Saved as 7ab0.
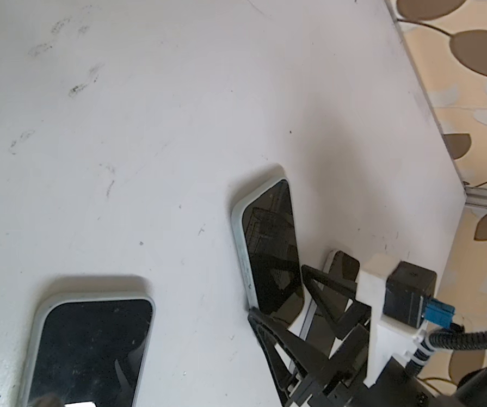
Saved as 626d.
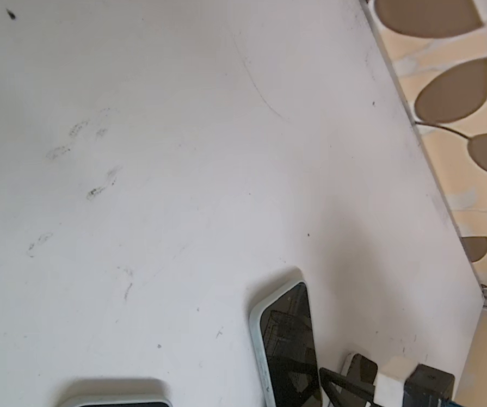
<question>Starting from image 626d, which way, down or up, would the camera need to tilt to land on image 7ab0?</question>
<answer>down</answer>
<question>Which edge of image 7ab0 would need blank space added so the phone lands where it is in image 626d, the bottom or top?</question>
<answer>top</answer>
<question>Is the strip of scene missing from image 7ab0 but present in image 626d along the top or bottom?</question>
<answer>top</answer>
